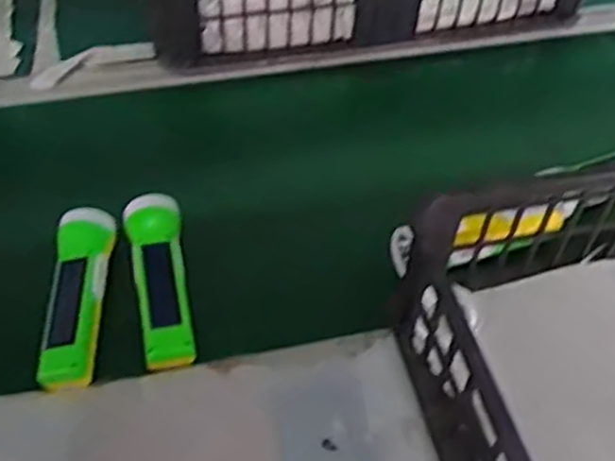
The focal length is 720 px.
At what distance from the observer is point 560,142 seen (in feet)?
3.617

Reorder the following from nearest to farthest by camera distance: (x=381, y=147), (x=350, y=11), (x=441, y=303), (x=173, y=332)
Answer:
(x=441, y=303) → (x=173, y=332) → (x=350, y=11) → (x=381, y=147)

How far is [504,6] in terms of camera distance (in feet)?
3.091

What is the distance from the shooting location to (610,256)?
690 millimetres

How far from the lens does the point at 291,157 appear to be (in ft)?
3.195

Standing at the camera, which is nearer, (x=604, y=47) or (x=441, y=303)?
(x=441, y=303)

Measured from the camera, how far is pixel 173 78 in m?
0.877

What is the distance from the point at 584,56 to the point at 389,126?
0.974 feet

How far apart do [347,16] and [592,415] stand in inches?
21.07

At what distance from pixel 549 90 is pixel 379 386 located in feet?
2.048

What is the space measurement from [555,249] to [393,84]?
1.286ft

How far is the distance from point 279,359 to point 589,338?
0.274 m

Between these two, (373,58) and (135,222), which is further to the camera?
(373,58)

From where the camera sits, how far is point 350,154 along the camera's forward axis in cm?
100.5

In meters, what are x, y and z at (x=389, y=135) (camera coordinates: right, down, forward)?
(0.115, -0.133, 1.015)

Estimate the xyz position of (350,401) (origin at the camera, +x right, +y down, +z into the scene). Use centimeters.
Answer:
(3.6, 14.3, 60.2)

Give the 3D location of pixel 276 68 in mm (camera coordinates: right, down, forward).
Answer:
(-39, -204, 908)

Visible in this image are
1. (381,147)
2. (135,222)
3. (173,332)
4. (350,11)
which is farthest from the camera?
(381,147)

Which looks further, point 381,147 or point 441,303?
point 381,147

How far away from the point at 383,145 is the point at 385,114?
0.048m

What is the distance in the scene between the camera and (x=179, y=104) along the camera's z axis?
2.931ft

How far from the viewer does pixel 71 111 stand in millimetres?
839

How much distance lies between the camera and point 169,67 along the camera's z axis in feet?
2.896
